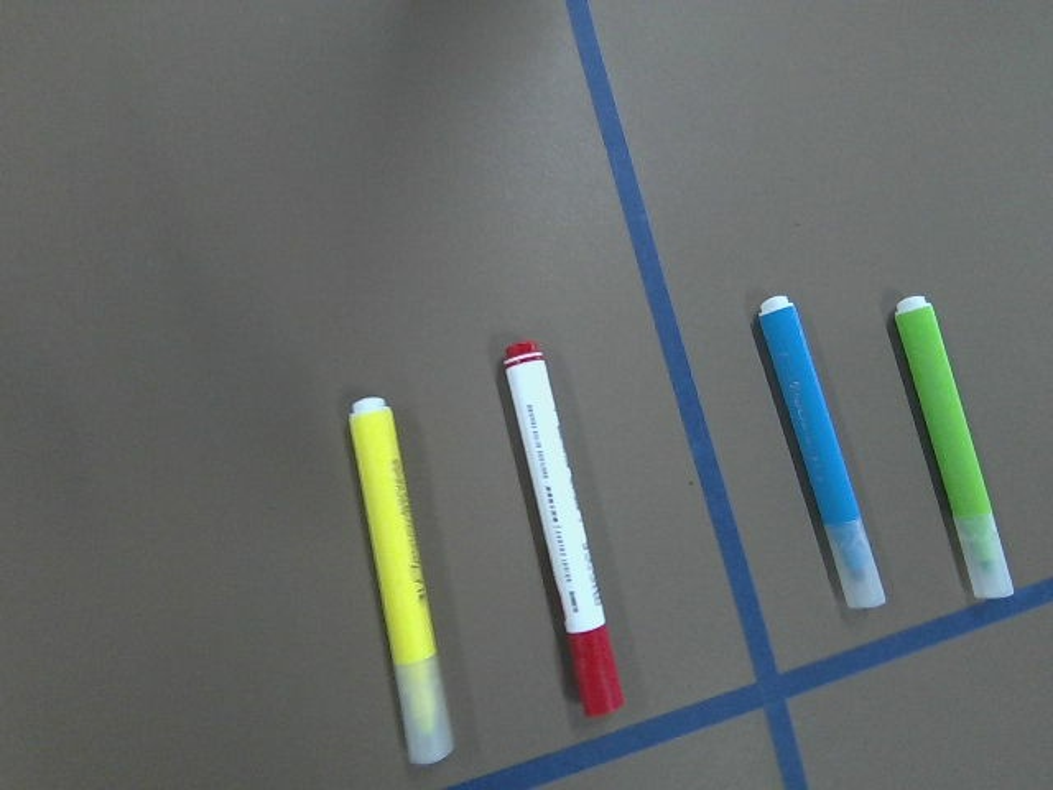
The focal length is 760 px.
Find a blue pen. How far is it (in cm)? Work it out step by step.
Pixel: (780, 325)
Endpoints: (772, 296), (868, 606)
Size in pixels = sqrt((868 - 772)**2 + (606 - 296)**2) = 325 px
Physical size ~ 13.3 cm
Depth = focal length * physical size / size in pixels = 760 * 13.3 / 325 = 31.1 cm
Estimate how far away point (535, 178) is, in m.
0.323
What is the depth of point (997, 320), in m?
0.353
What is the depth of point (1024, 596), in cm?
33.7
